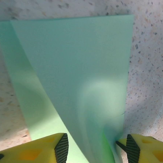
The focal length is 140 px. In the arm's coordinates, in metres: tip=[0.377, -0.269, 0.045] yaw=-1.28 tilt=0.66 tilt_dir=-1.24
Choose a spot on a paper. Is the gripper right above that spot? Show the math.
Paper: pixel (81, 69)
Going straight down, the gripper lands at: (72, 114)
Gap right in the picture ≈ 0.009 m
Gap up in the picture ≈ 0.037 m
Picture right, in the arm's axes = (cos(yaw), sin(yaw)) = (cos(-1.28), sin(-1.28)) = (0.287, -0.958)
Picture up, in the arm's axes = (-sin(yaw), cos(yaw)) = (0.958, 0.287)
Move = gap right × picture right + gap up × picture up = 0.009 × (0.287, -0.958) + 0.037 × (0.958, 0.287) = (0.038, 0.002) m
Target = tip + move = (0.377, -0.269) + (0.038, 0.002) = (0.415, -0.267) m
Distance to move = √(0.038² + 0.002²) = 0.038 m
Lined up (within 0.02 m)? 0.038 ≥ 0.02, so no
